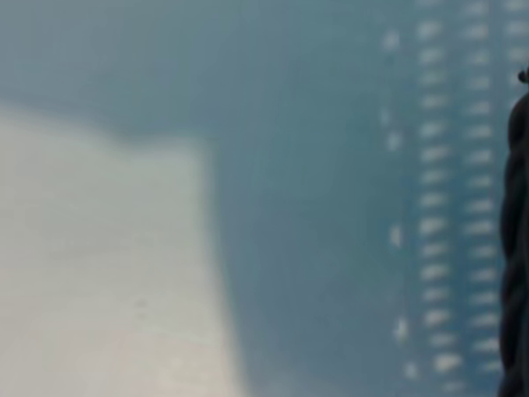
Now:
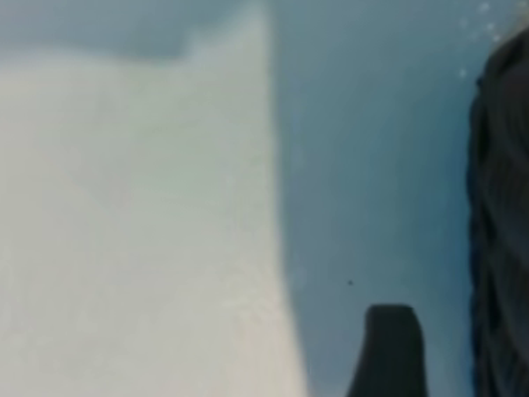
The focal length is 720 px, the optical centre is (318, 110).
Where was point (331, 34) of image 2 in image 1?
out of view
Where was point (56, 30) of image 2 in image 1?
out of view
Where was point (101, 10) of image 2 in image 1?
out of view
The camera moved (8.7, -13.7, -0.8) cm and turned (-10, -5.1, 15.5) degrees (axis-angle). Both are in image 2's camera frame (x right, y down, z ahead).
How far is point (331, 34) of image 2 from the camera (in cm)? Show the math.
Match in image 1: out of view, so can't triangulate
Depth ≈ 17.4 cm
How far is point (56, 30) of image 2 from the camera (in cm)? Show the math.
Match in image 1: out of view, so can't triangulate
Depth ≈ 15.8 cm
